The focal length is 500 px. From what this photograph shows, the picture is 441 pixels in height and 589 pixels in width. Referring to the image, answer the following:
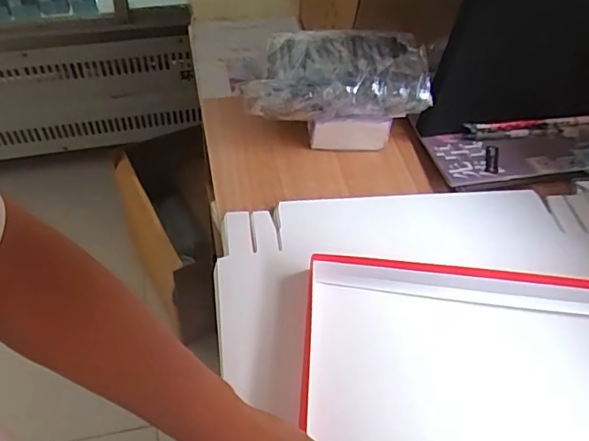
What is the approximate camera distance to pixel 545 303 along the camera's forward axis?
1.731 ft

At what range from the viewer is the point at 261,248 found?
0.56 m

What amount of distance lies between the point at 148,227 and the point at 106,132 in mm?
512

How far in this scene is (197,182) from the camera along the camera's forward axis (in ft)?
4.18

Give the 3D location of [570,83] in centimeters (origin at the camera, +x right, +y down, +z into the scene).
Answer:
(34.8, -17.4, 66.0)

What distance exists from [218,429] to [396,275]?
10.27 inches

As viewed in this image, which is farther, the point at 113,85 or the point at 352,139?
the point at 113,85

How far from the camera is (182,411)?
0.34 meters

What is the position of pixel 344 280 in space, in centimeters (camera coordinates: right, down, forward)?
(5.2, 6.3, 53.3)

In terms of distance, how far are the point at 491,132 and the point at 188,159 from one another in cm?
79.8

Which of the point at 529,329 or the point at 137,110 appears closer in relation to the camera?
the point at 529,329

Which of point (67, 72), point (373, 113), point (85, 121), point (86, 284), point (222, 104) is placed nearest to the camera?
point (86, 284)

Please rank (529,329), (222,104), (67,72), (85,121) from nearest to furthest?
(529,329), (222,104), (67,72), (85,121)

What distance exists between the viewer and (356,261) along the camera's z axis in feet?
1.73

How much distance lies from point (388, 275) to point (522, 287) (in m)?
0.13

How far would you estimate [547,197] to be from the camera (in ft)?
2.06

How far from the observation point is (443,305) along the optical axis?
533 mm

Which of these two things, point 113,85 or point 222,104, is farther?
point 113,85

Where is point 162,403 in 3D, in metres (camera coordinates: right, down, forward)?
(-0.089, 0.123, 0.332)

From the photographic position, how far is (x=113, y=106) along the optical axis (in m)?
1.44

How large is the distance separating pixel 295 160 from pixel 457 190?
20.3 cm

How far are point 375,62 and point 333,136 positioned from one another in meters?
0.10

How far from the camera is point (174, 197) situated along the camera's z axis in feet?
4.37
